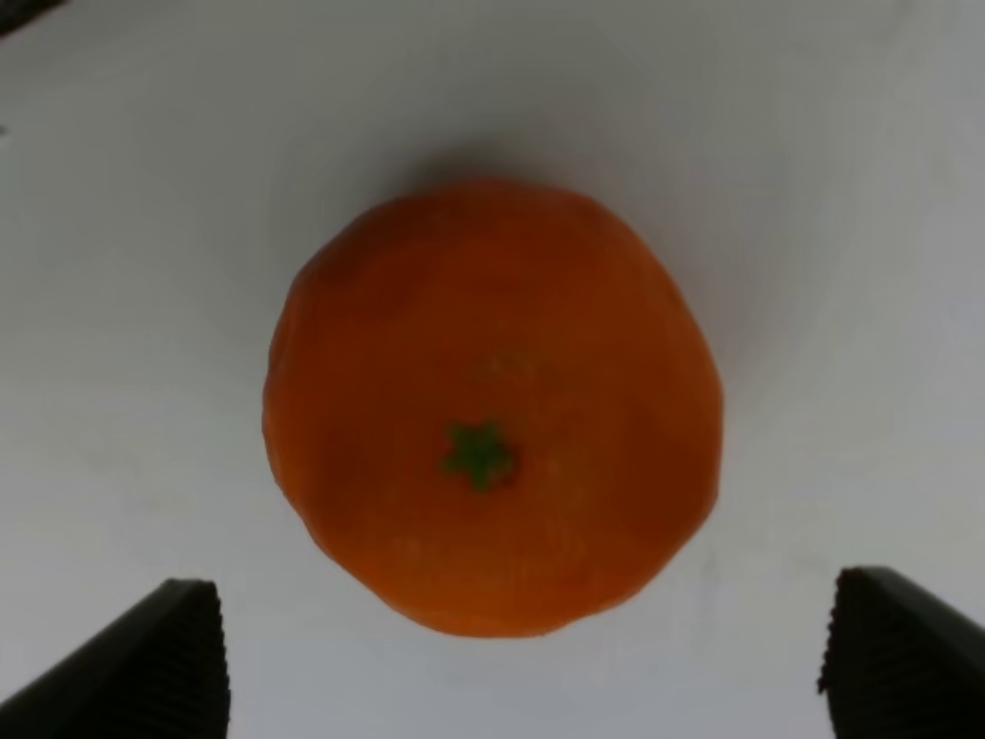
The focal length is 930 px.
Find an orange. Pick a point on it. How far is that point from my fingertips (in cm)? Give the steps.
Where the fingertips would meet: pixel (525, 603), depth ~ 12.4 cm
Orange: pixel (493, 404), depth ~ 12.8 cm
Ahead = object depth - fingertip depth = 12.8 - 12.4 = 0.4 cm
Right of the fingertips ~ -0.4 cm
Down from the fingertips ~ -2.6 cm
Total distance = sqrt(ahead**2 + right**2 + down**2) = sqrt(0.4**2 + (-0.4)**2 + (-2.6)**2) = 2.7 cm
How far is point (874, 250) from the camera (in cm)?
16.8
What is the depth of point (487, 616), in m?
0.138
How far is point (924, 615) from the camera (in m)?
0.103
